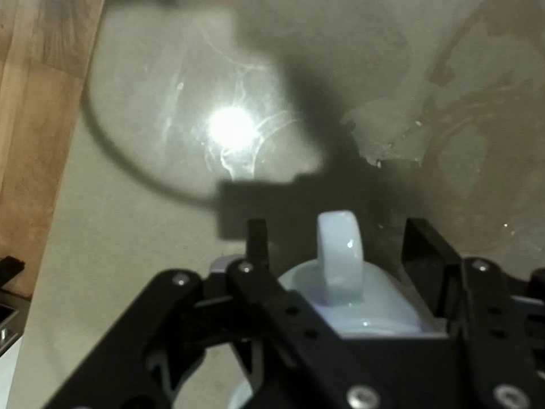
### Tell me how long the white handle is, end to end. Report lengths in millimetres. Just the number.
31

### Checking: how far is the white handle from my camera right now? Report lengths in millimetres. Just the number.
139

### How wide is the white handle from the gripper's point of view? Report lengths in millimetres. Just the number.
15

